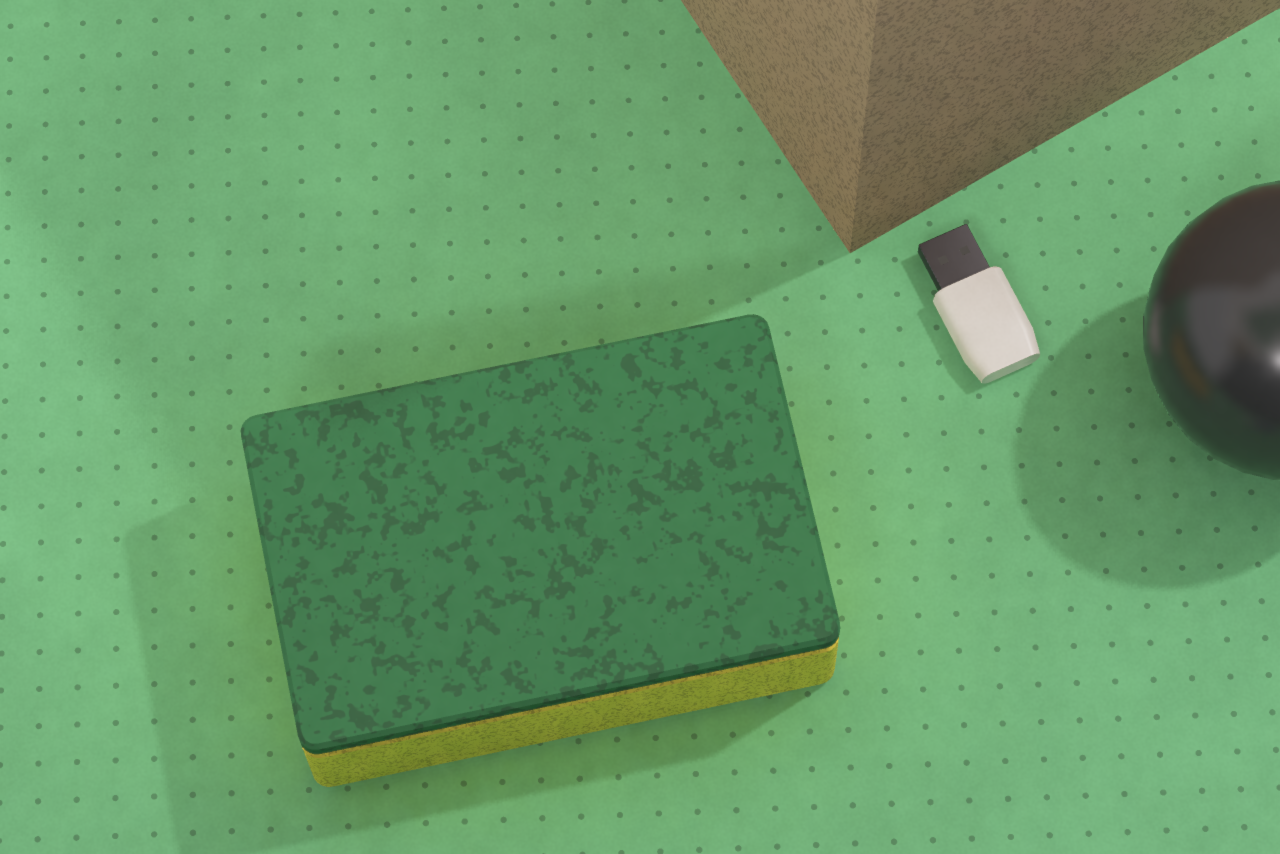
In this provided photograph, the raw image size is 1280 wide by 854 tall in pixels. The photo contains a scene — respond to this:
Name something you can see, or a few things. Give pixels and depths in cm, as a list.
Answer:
- sponge [540,550]: 79.8 cm

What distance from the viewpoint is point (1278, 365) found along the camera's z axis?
0.786 metres

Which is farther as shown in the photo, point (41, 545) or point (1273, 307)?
point (41, 545)

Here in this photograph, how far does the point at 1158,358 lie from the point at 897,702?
9.2 centimetres

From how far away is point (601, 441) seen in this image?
80.5cm

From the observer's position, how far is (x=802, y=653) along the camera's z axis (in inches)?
31.41

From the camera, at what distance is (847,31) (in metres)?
0.763

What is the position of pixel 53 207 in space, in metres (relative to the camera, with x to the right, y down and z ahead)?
(-0.131, -0.049, 0.862)

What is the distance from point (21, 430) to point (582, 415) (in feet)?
0.424

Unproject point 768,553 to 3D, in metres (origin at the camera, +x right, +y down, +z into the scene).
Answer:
(0.027, 0.026, 0.797)

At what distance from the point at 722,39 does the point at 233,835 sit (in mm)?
207

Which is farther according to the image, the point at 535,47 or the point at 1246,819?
the point at 535,47

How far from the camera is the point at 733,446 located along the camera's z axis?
80.5cm

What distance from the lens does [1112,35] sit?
82.6 centimetres

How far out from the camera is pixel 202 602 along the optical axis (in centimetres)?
83.2

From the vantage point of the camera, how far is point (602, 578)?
79.6 cm

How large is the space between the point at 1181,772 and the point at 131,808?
22.3 centimetres

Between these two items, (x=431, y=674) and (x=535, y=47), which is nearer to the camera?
(x=431, y=674)
